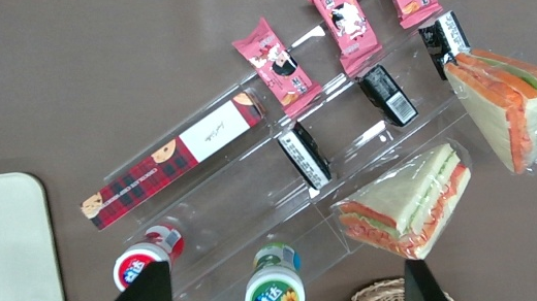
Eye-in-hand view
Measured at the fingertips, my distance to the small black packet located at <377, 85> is 31 cm.
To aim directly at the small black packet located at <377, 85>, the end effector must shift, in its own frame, up.
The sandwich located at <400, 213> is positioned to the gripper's right.
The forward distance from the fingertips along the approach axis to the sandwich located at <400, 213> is 18 cm.
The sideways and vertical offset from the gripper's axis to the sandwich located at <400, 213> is 8 cm to the right and 5 cm down.
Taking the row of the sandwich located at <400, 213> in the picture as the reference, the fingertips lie below it.
